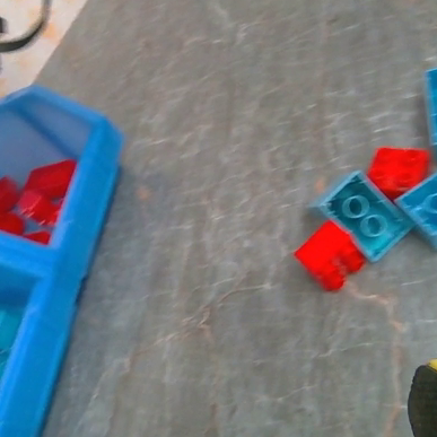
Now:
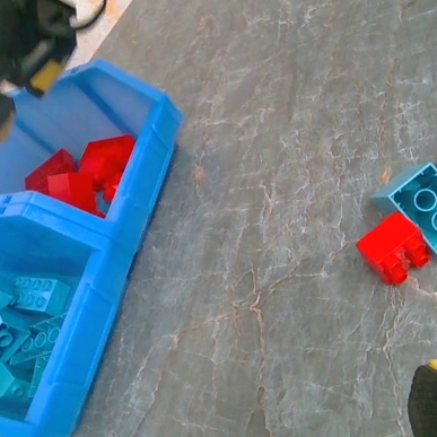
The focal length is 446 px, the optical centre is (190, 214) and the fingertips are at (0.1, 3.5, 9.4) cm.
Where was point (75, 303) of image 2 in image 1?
[20, 334]
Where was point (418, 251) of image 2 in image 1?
[353, 256]
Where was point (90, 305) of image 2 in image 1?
[37, 335]
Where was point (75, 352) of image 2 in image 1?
[23, 387]
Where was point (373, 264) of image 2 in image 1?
[312, 273]
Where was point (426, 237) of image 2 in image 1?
[359, 242]
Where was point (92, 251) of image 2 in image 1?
[36, 279]
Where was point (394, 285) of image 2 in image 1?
[333, 292]
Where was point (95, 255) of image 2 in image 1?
[40, 284]
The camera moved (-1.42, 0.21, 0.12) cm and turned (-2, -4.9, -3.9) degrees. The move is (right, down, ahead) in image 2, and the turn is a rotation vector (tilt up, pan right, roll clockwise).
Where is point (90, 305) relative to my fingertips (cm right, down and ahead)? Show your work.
In image 1: (37, 335)
Lens distortion: small, but the shift is too small to rely on once the turn is undone
Depth: about 33.4 cm
Right of the camera = (x - centre x) * depth / focal length = (90 - 190) * 33.4 / 446 = -7.5 cm
Down from the camera = (y - centre y) * depth / focal length = (305 - 214) * 33.4 / 446 = 6.8 cm
From the fingertips = (right, down, depth) - fingertips = (-7.5, 6.8, 33.4) - (0.1, 3.5, 9.4) = (-7.6, 3.3, 24.0) cm
Between the fingers? no
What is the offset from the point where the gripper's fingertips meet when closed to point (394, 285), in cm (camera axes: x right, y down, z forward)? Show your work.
In image 1: (333, 292)
Lens distortion: small
Corrected for the turn = (333, 292) rotated by (2, 4.9, 3.9) degrees = (370, 289)
Parallax in x = 370 - 394 = -24 px
Pixels from centre = 370 - 190 = 180 px
Depth = (focal length * move right - pixels from centre * move ahead) / parallax = (446 * (-1.42) - 180 * 0.12) / (-24) = (-633.32 - 21.6) / (-24) = -654.92 / (-24) = 27.3 cm
Right of the camera = (x - centre x) * depth / focal length = (394 - 190) * 27.3 / 446 = 12.5 cm
Down from the camera = (y - centre y) * depth / focal length = (285 - 214) * 27.3 / 446 = 4.3 cm
From the fingertips = (right, down, depth) - fingertips = (12.5, 4.3, 27.3) - (0.1, 3.5, 9.4) = (12.4, 0.8, 17.9) cm
Between the fingers? no
